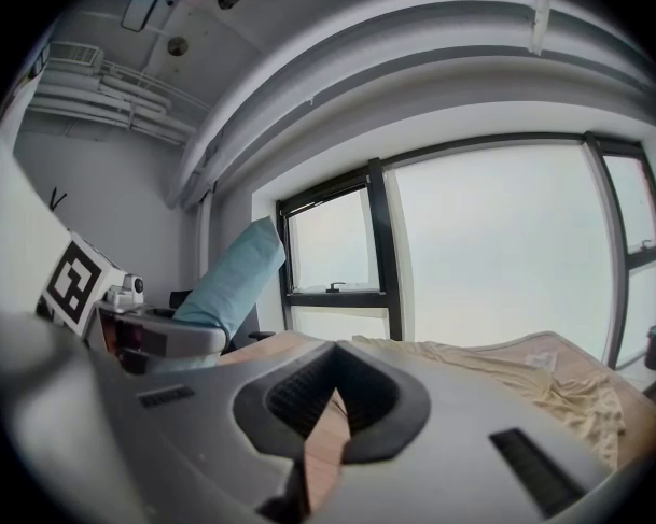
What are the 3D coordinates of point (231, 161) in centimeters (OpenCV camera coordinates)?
(-75.3, -76.8, 103.2)

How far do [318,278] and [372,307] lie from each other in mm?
504

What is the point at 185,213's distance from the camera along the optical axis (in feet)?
5.337

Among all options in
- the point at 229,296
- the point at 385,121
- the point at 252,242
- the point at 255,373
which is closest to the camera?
the point at 255,373

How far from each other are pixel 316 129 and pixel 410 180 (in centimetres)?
71.1

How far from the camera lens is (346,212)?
1170 mm

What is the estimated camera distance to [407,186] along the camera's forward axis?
3.076ft

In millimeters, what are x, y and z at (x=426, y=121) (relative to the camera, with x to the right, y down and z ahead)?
(497, -725, 589)

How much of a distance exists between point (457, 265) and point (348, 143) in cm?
94.0

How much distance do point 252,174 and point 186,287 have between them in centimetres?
148.8

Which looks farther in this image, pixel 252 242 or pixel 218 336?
pixel 252 242

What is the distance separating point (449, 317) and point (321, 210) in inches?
46.56

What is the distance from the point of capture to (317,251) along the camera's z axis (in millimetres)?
1317

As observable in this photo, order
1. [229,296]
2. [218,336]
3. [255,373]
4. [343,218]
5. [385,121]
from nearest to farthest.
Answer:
1. [255,373]
2. [218,336]
3. [229,296]
4. [385,121]
5. [343,218]

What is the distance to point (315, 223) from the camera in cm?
132.3

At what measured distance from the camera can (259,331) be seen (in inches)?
41.15

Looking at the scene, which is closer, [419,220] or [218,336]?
[218,336]

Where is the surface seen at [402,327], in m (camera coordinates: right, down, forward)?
(0.433, 0.388, 0.864)

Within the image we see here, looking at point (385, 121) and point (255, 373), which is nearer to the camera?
point (255, 373)

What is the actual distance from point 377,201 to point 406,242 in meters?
0.314

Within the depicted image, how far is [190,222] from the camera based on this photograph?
1673mm

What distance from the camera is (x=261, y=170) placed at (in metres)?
1.198

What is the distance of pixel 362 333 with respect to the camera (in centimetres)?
108.4
